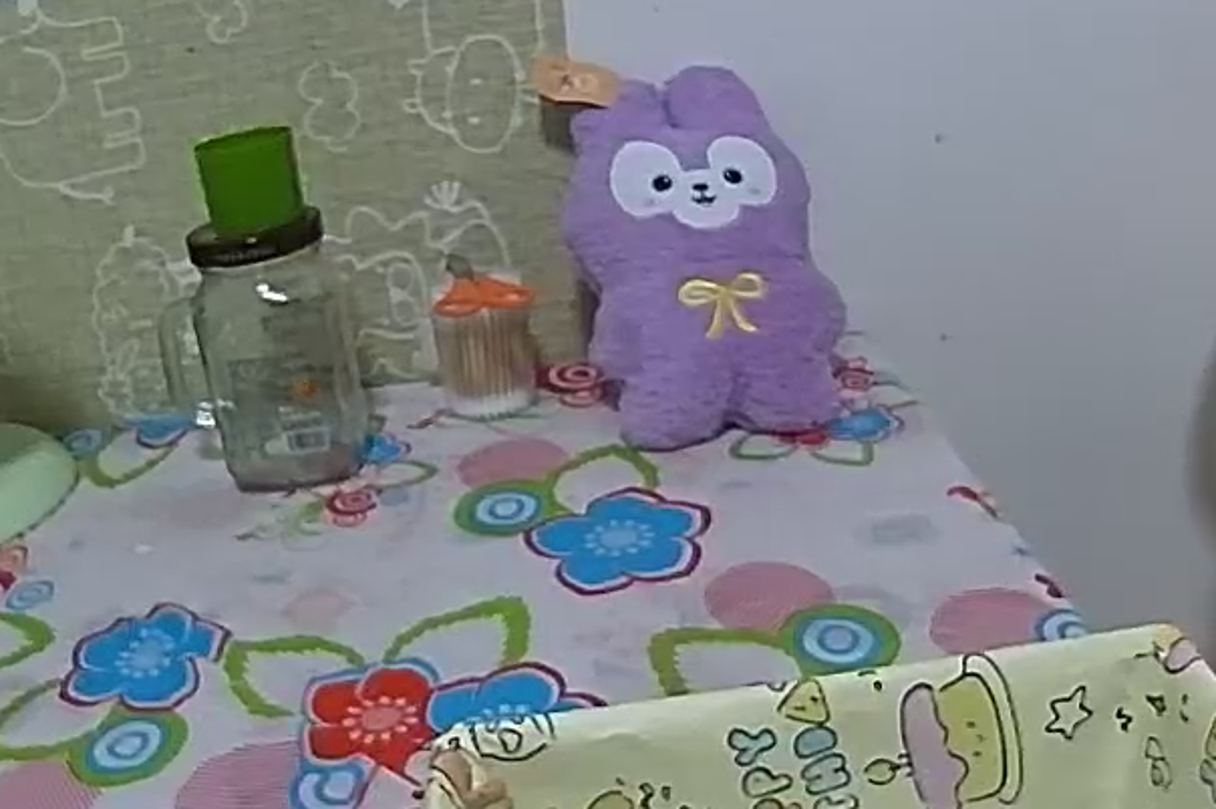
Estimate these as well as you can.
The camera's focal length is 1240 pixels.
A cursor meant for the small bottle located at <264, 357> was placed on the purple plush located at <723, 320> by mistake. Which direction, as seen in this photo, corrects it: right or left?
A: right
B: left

B

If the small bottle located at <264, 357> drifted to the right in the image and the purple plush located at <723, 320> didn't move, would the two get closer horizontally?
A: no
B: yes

B

